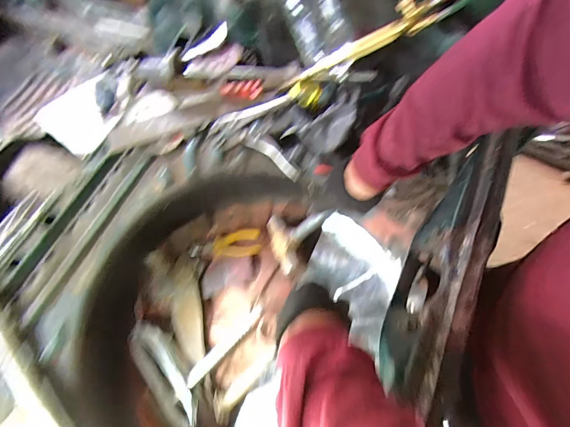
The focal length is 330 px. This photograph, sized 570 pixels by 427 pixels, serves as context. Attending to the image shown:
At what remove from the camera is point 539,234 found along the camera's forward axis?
1.462 m

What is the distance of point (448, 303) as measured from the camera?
0.325 metres

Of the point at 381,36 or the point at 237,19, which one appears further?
the point at 237,19

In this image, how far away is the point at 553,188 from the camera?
1.566 m

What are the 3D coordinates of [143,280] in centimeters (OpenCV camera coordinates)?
(-30.7, 14.7, 71.8)

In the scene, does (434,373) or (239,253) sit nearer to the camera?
(434,373)

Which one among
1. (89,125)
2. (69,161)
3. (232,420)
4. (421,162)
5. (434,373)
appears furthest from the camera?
(89,125)

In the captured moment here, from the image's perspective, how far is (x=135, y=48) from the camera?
1517mm

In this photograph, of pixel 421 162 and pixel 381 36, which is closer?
pixel 421 162

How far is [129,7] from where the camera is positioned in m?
1.442

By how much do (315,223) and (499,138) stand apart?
33.8 cm

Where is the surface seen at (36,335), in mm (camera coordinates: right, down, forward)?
(-450, 222, 595)

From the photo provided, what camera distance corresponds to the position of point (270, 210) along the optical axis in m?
0.802

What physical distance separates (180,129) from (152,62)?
194mm

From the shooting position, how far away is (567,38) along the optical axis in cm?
28.8

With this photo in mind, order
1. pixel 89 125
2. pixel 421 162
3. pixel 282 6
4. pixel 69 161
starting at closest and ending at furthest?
pixel 421 162
pixel 282 6
pixel 69 161
pixel 89 125

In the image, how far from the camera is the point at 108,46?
150.9 centimetres

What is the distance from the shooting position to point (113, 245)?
26.47 inches

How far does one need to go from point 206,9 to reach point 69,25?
103.6 cm

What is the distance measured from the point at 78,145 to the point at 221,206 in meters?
0.860

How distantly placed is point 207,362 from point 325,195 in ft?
1.294

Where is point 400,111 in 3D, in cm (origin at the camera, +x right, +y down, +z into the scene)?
(14.4, -12.6, 42.0)

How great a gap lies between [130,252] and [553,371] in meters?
0.689
